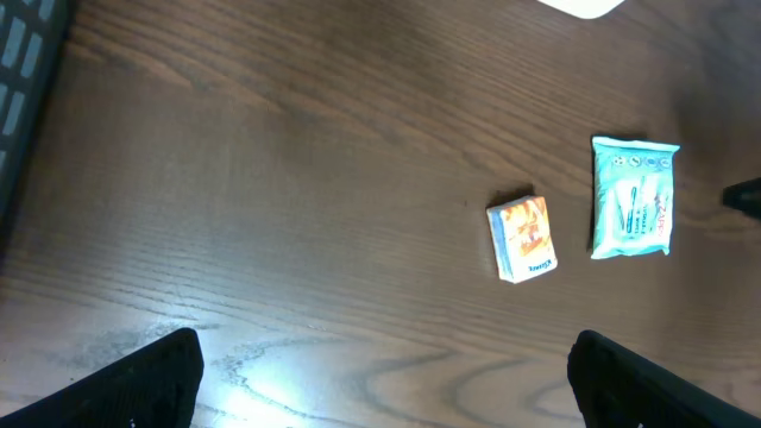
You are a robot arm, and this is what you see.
Q: fingertips—the packet at <633, 162> distance?
A: About 44.2 cm from the packet at <633, 162>.
